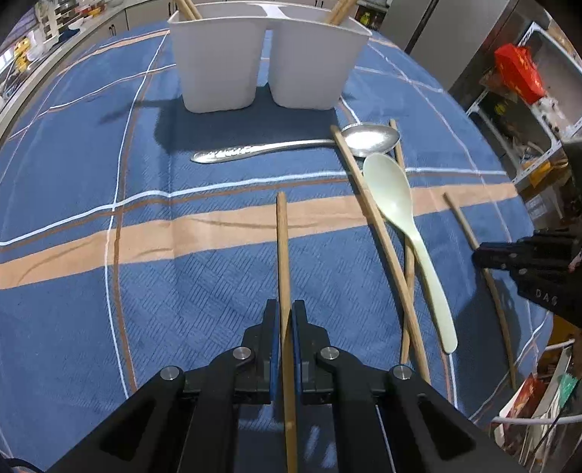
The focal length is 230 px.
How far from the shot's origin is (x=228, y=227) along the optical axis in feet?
0.46

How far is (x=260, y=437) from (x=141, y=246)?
0.443 ft

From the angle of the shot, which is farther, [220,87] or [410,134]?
[410,134]

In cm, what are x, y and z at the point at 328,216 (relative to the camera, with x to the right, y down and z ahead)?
(2.6, -1.3, 15.7)

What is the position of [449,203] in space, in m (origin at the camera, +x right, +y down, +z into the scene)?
(0.156, -0.035, 0.191)

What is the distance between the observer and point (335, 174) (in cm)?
17.2

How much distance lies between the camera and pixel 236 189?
0.15 metres

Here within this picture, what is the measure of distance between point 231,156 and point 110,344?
0.500 feet

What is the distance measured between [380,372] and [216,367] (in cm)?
5.7

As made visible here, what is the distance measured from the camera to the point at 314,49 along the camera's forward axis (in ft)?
0.44

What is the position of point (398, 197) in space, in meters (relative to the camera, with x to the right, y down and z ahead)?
(0.084, -0.031, 0.167)

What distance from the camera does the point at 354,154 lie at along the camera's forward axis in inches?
7.02

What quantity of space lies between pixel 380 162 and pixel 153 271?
0.18m

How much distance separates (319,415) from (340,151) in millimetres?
193

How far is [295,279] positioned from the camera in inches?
5.34

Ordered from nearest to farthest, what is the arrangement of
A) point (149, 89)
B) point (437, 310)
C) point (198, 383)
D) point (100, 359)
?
1. point (198, 383)
2. point (100, 359)
3. point (437, 310)
4. point (149, 89)

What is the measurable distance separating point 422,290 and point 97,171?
0.890 feet

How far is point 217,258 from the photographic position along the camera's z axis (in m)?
0.13

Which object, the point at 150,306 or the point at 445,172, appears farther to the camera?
the point at 445,172

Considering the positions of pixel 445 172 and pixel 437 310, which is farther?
pixel 445 172

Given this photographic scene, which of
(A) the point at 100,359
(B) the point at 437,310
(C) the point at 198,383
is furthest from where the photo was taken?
(B) the point at 437,310

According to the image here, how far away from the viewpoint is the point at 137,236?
126mm

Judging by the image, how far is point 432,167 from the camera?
20.6 cm
